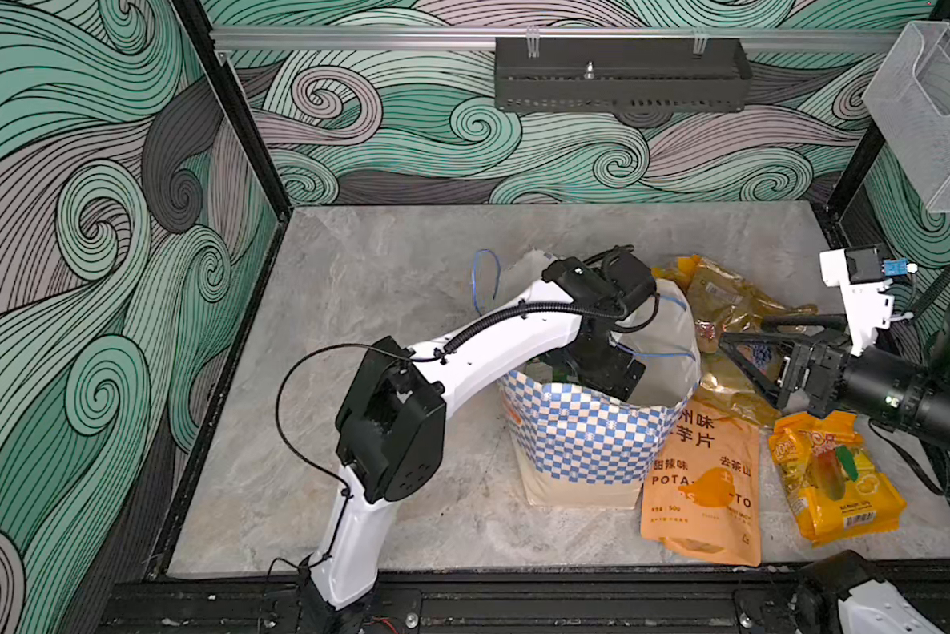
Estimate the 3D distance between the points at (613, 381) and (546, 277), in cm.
20.5
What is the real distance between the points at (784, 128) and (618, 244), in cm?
39.9
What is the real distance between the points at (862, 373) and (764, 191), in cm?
85.0
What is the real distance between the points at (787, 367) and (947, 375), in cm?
11.0
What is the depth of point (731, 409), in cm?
90.4
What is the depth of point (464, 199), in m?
1.262
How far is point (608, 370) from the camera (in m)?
0.760
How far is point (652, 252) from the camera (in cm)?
118.3
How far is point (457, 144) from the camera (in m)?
1.185
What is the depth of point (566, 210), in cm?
125.8
